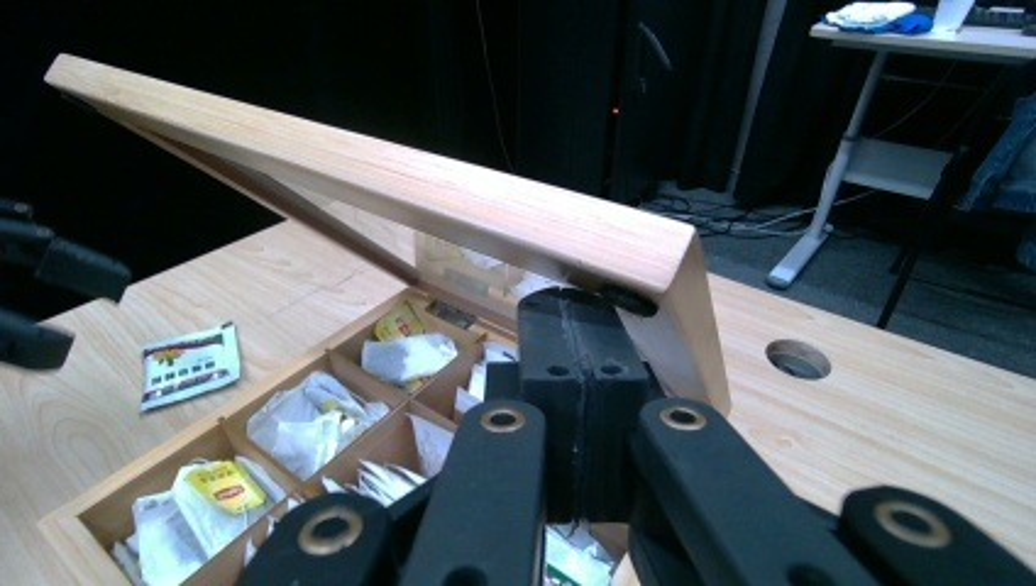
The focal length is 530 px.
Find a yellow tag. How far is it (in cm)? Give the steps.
Location: (221, 479)
Edge pixels: (212, 501), (243, 470)
Span in pixels = √((243 - 212)² + (501 - 470)²) = 44 px
True span ≈ 2.0 cm
Depth = focal length × true span / span in pixels = 530 × 2.0 / 44 = 24.1 cm
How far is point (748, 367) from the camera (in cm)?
42.5
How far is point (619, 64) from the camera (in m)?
1.635
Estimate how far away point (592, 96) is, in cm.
164.1
